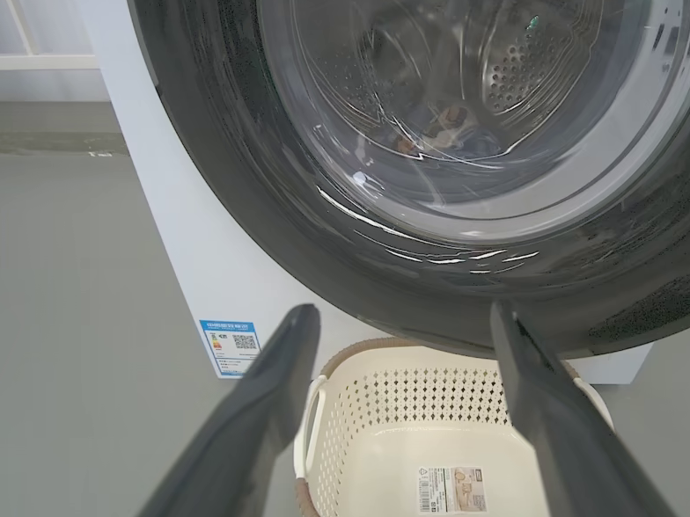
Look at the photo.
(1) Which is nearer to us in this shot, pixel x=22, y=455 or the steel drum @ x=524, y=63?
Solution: That would be the steel drum @ x=524, y=63.
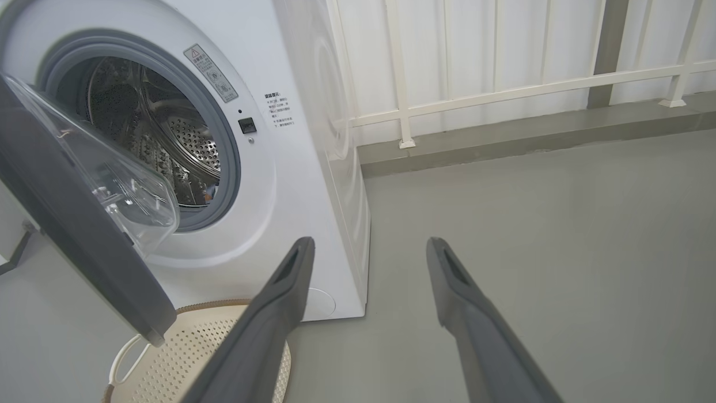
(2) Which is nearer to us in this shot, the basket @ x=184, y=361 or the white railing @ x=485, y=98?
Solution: That would be the basket.
